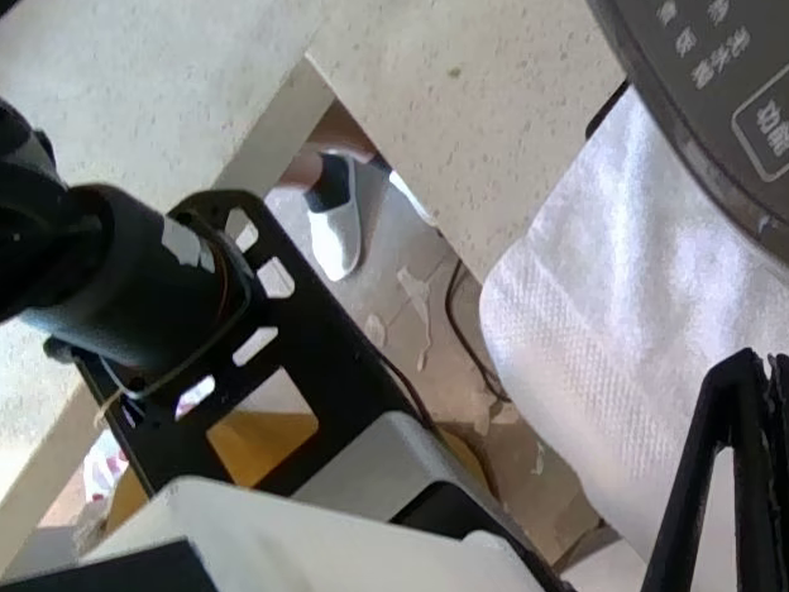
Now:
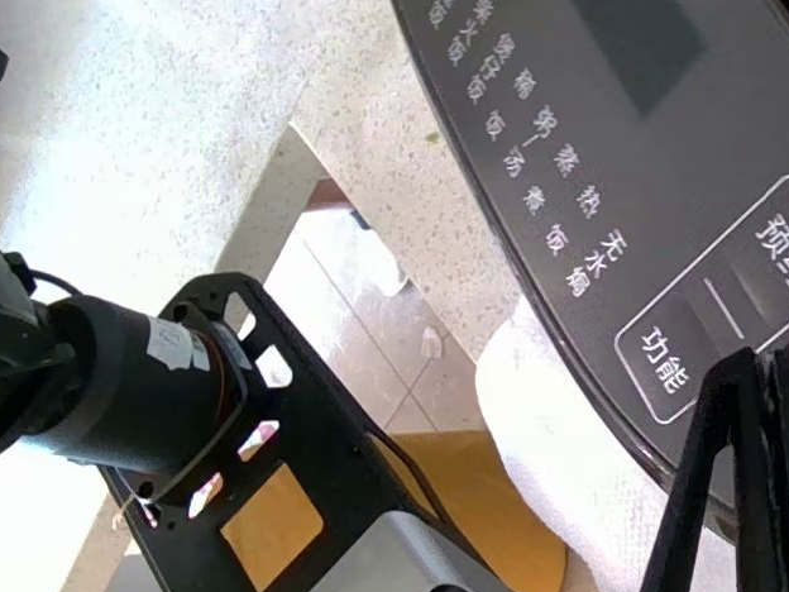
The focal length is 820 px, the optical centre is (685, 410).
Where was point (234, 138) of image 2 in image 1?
[244, 66]
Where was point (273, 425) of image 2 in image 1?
[272, 332]
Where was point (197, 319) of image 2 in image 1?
[203, 226]
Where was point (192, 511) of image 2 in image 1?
[179, 412]
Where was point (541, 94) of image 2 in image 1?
out of view
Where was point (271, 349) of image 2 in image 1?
[273, 261]
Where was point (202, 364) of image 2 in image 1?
[208, 266]
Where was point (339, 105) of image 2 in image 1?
[359, 40]
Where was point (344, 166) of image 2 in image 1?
[360, 97]
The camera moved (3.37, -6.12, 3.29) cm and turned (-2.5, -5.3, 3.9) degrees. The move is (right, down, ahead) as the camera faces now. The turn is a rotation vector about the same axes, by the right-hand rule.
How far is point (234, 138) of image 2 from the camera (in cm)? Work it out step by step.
Match in image 1: (244, 66)
Lens distortion: small
With the camera's turn undone = (244, 66) rotated by (2.5, 5.3, -3.9) degrees = (308, 68)
Parallax in x = 308 − 234 = 74 px
Pixels from centre = 308 − 685 = -377 px
Depth = (focal length × move right − pixels from centre × move ahead) ÷ parallax = (820 × 3.37 − (-377) × 3.29) ÷ 74 = (2763.4 − (-1240.33)) ÷ 74 = 4003.73 ÷ 74 = 54.1 cm
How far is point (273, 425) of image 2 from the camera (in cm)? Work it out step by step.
Match in image 1: (272, 332)
Lens distortion: small
With the camera's turn undone = (272, 332) rotated by (2.5, 5.3, -3.9) degrees = (356, 324)
Parallax in y = 324 − 425 = -101 px
Pixels from centre = 324 − 410 = -86 px
Depth = (focal length × move down − pixels from centre × move ahead) ÷ parallax = (820 × (-6.12) − (-86) × 3.29) ÷ (-101) = (-5018.4 − (-282.94)) ÷ (-101) = -4735.46 ÷ (-101) = 46.9 cm
